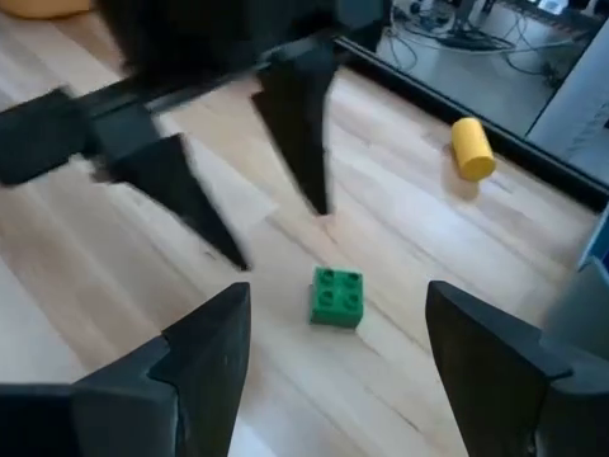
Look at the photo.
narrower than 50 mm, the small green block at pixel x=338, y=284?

yes

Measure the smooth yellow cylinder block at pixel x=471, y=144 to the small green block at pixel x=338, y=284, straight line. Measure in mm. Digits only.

213

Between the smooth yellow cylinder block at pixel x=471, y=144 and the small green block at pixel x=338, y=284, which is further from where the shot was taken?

smooth yellow cylinder block

